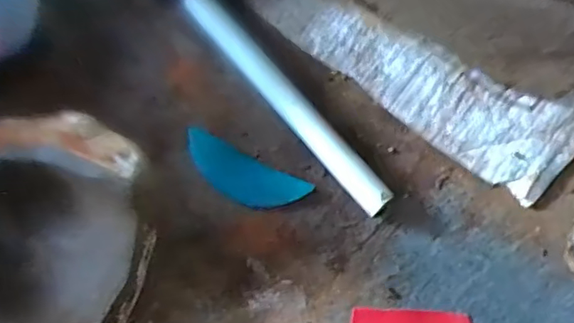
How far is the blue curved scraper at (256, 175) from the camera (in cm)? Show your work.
Edges: (187, 129), (312, 192)
True size ≈ 12.3 cm
Size in the image = √((312 - 187)² + (192 - 129)²) = 140 px
Focal length ≈ 540 px
Depth = focal length · true size / size in the image = 540 · 12.3 / 140 = 47.4 cm
